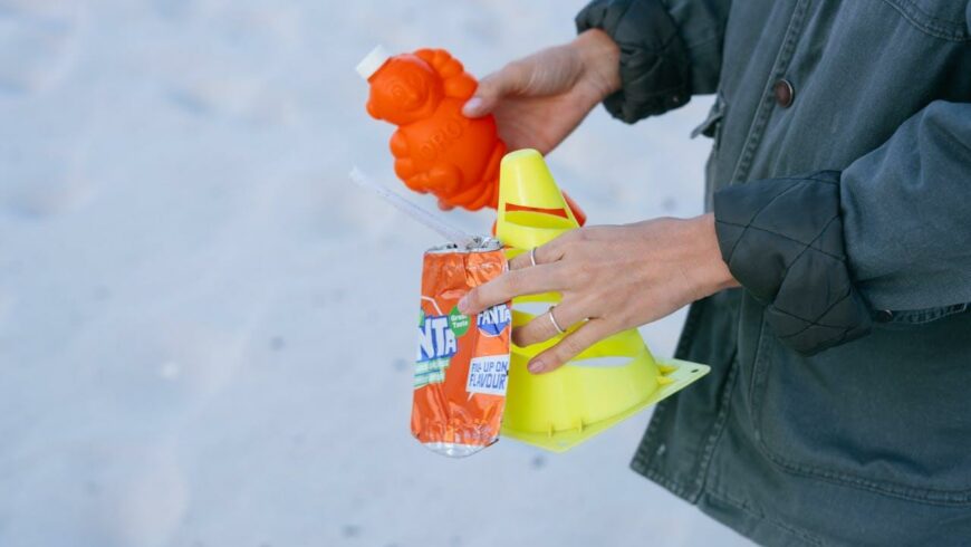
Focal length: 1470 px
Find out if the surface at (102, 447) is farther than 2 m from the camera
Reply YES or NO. NO
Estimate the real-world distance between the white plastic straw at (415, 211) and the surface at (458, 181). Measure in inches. approx. 5.2 in
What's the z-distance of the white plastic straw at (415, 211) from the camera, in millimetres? approx. 857 mm
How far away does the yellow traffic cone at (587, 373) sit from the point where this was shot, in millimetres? approx. 871 mm
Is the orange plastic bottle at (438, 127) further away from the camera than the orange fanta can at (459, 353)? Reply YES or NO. YES
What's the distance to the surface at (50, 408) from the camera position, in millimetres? approx. 1211 mm
